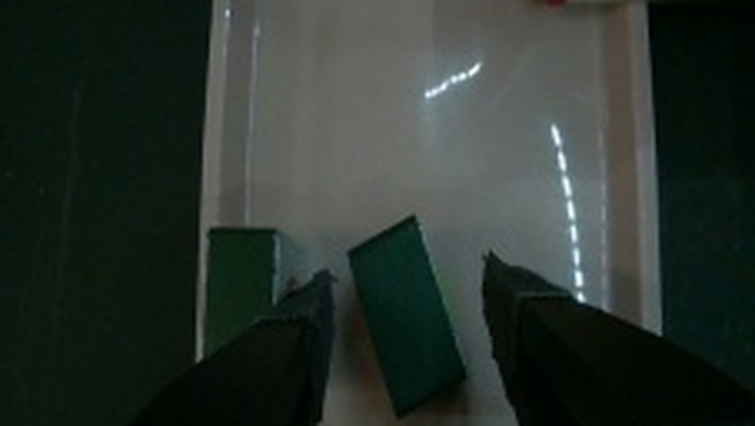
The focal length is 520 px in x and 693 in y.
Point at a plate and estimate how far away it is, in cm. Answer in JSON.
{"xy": [390, 104], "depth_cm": 18.5}
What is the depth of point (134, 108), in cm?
19.3
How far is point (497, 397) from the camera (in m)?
0.17
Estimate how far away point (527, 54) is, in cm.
18.4
